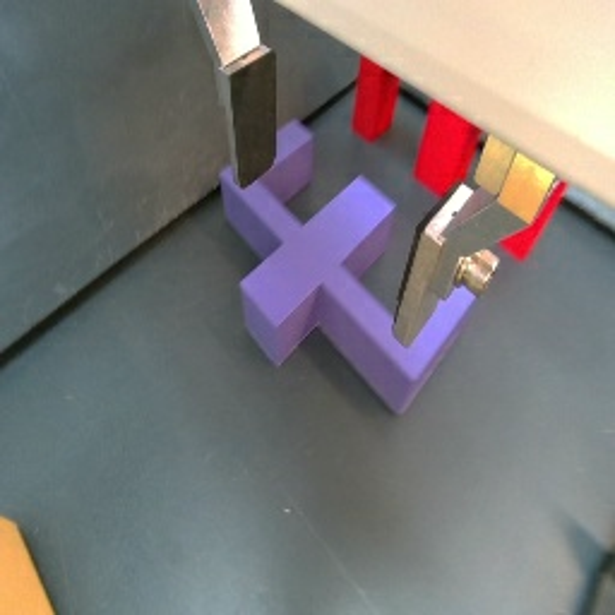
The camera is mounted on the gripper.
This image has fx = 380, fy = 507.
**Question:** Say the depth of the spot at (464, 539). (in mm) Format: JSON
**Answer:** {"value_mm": 178}

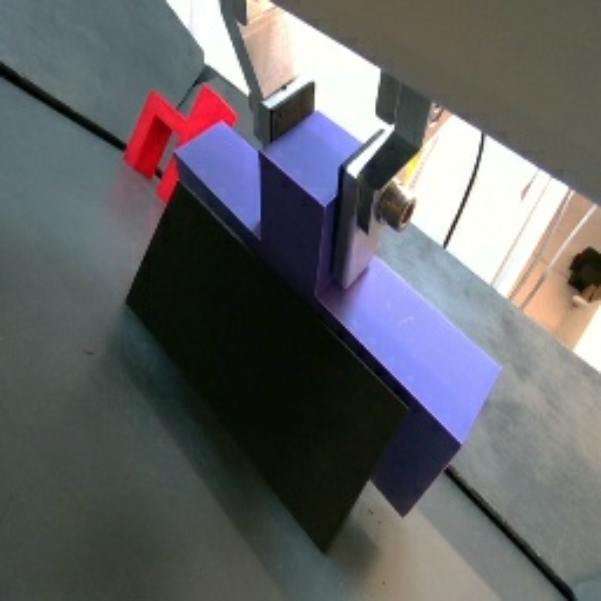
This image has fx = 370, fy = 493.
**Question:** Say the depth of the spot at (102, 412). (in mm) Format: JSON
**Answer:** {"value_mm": 108}

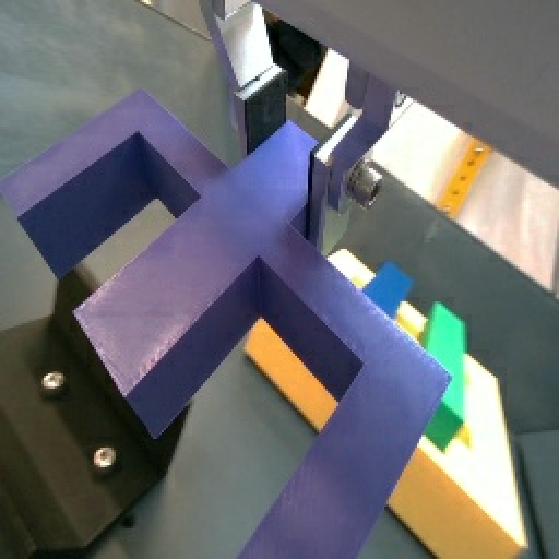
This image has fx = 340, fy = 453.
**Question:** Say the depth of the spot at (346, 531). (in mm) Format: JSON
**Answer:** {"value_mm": 79}

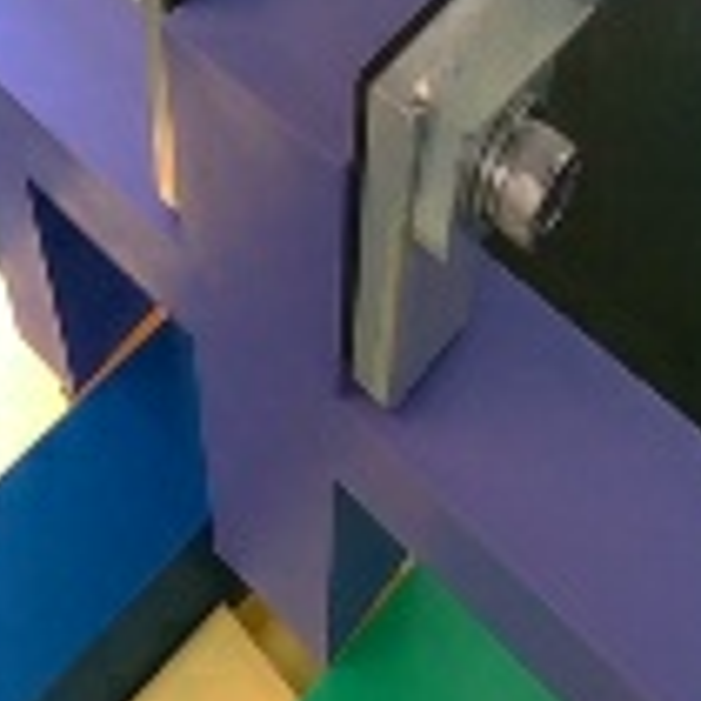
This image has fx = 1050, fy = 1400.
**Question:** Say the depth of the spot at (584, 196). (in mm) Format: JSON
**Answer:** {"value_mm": 315}

